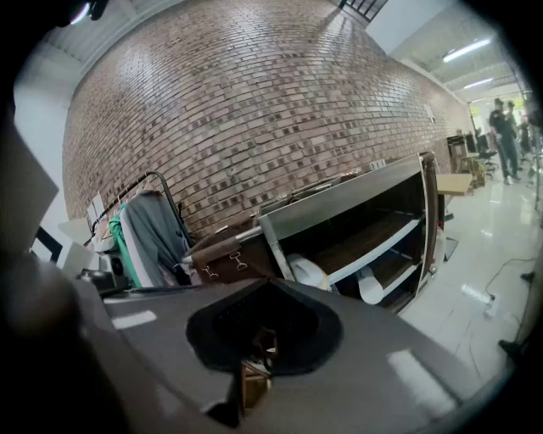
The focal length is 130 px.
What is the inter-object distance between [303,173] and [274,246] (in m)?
0.650

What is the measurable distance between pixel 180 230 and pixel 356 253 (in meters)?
0.890

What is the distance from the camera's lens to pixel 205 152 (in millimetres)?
759

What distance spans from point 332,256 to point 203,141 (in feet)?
3.350

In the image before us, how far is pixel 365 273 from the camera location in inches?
24.23

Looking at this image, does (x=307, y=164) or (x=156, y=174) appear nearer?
(x=156, y=174)

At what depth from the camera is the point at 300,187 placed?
2.789ft

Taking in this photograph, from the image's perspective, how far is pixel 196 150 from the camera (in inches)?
29.52

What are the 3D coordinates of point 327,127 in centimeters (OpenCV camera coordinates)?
(42.6, -65.2, 80.2)

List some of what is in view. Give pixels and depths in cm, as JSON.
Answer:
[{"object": "metal-framed shelf", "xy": [339, 208], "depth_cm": 34.2}, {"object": "pale rounded slipper", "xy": [306, 272], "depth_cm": 44.1}]

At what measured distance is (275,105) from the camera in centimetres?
74.7

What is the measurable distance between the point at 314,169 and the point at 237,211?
597mm

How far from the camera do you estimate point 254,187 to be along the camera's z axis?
82.5cm

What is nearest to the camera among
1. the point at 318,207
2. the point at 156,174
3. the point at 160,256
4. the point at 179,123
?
the point at 318,207

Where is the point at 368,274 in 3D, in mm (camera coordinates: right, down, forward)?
(565, 343, 596)

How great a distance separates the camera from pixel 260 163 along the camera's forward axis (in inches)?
31.62

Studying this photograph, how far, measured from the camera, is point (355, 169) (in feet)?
2.837

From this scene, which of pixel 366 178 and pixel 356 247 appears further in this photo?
pixel 356 247
